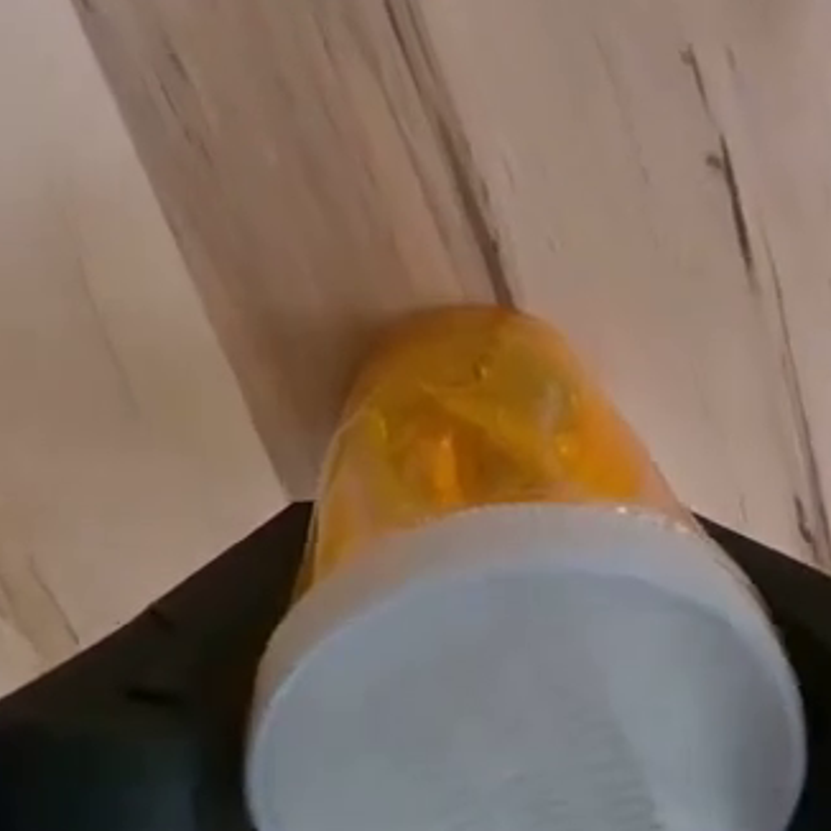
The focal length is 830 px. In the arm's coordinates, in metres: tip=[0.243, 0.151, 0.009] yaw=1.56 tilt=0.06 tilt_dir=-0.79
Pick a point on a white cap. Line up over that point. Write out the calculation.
White cap: at (526, 684)
Spot straight below the gripper: (499, 534)
Offset right in the picture ≈ -0.001 m
Offset up in the picture ≈ 0.017 m (measured in the arm's xy plane; from this camera angle, the point appears below the landing spot)
Picture right, in the arm's axes = (cos(yaw), sin(yaw)) = (cos(1.56), sin(1.56)) = (0.011, 1.000)
Picture up, in the arm's axes = (-sin(yaw), cos(yaw)) = (-1.000, 0.011)
Move = offset right × picture right + offset up × picture up = -0.001 × (0.011, 1.000) + 0.017 × (-1.000, 0.011) = (-0.017, -0.001) m
Target = tip + move = (0.243, 0.151) + (-0.017, -0.001) = (0.226, 0.150) m
Length of the move = √((-0.017)² + (-0.001)²) = 0.017 m
Already lined up (within 0.02 m)? 0.017 < 0.02, so yes
